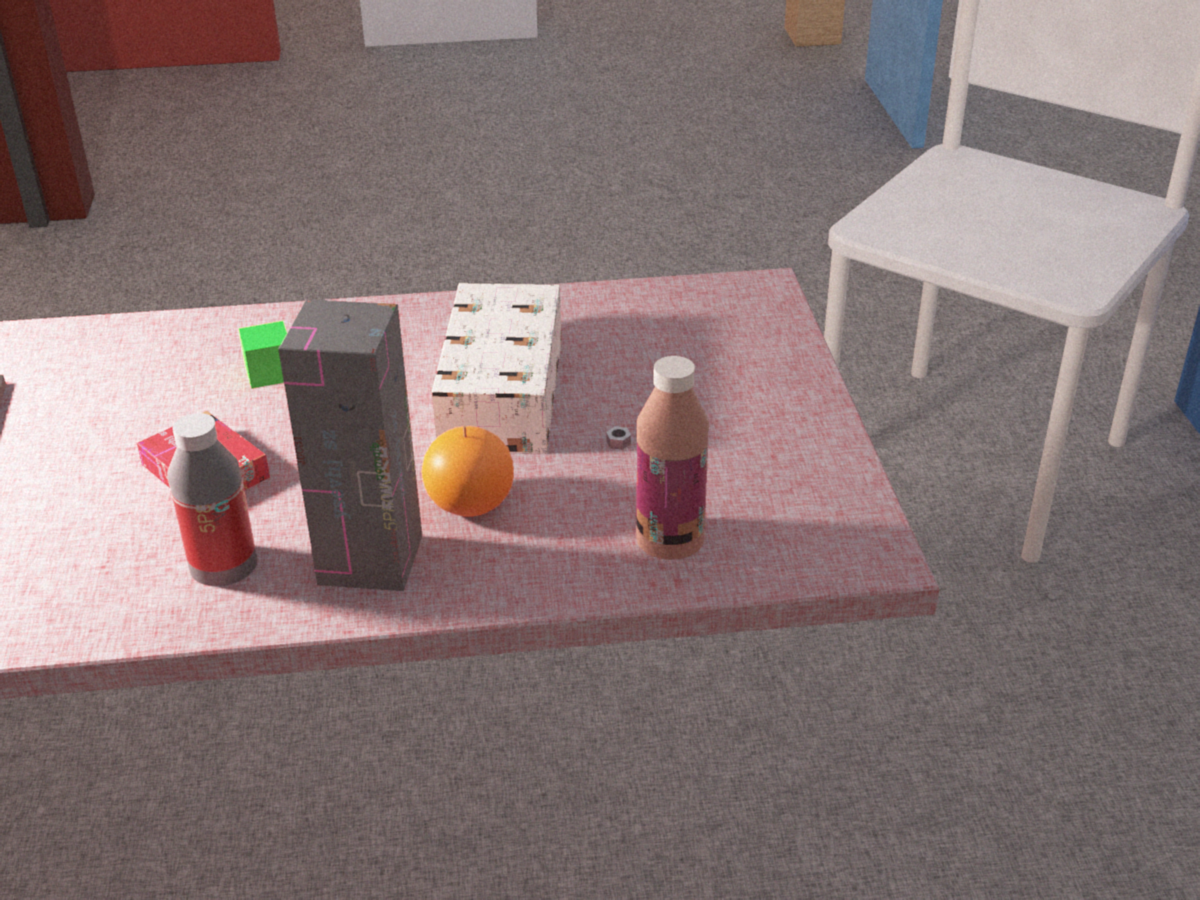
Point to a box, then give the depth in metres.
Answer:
(353, 442), 1.049 metres

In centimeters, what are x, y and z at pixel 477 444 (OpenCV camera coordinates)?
(-9.8, -0.4, 117.0)

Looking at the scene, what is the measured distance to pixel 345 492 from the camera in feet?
3.535

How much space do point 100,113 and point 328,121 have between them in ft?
1.973

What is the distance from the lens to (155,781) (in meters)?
1.976

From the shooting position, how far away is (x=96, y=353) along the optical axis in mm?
1412

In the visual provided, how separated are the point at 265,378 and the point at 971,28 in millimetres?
1476

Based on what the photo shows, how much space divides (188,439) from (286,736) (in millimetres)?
1060

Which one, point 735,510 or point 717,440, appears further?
point 717,440

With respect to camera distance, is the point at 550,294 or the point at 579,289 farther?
the point at 579,289

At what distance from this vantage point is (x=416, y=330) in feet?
4.724

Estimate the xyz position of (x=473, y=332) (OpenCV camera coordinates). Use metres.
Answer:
(-0.113, -0.105, 1.316)

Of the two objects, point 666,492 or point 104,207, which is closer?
point 666,492

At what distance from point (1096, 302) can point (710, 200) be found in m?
1.403

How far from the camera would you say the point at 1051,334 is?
2.866 m

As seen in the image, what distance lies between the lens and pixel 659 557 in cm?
115.8

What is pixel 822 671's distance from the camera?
83.84 inches

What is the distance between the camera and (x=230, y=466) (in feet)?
3.593
